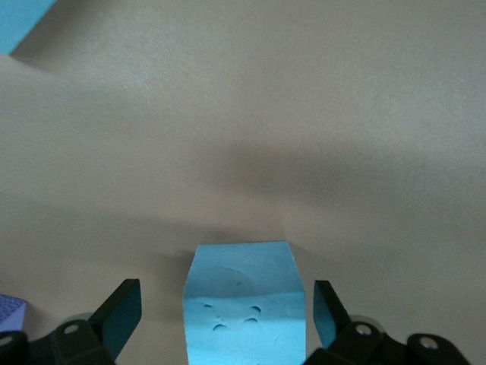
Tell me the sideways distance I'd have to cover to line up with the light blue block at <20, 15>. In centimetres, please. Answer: left 10.8 cm
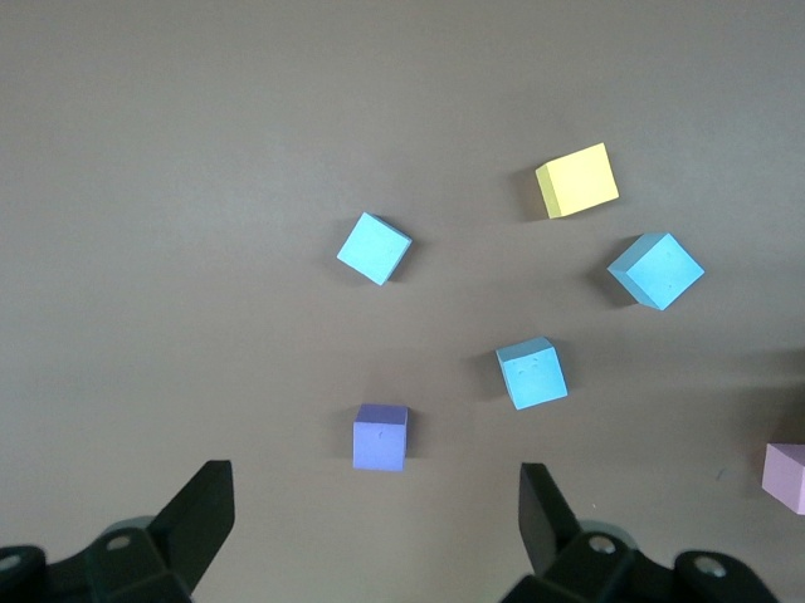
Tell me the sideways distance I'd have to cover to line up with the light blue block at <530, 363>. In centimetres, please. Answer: right 14.9 cm
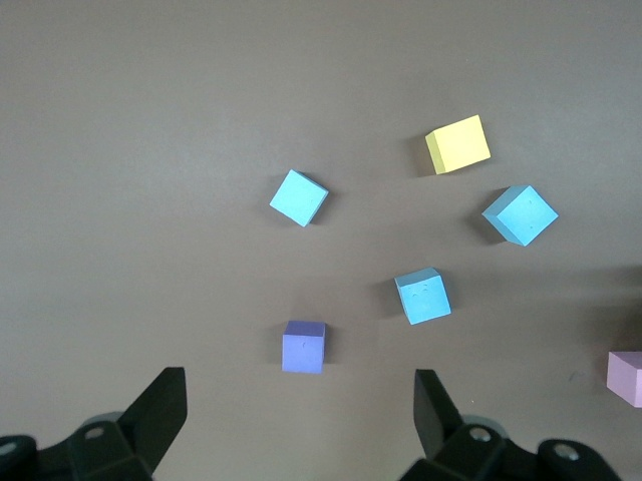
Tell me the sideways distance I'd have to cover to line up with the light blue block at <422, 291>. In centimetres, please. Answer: right 15.1 cm
